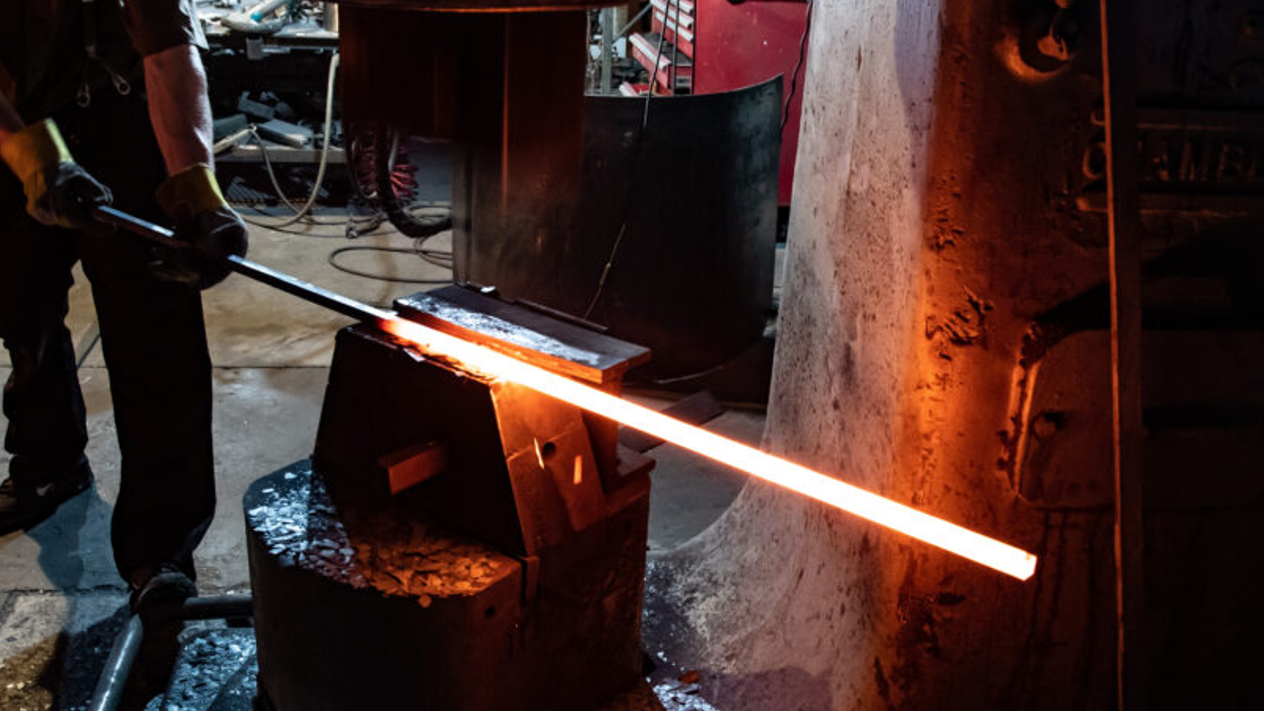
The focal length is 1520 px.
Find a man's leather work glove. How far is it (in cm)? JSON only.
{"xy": [200, 228], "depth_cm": 270.6}
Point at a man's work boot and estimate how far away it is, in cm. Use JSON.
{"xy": [24, 502], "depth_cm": 339.4}
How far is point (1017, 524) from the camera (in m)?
2.21
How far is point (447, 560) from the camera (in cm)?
219.7
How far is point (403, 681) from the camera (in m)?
2.18
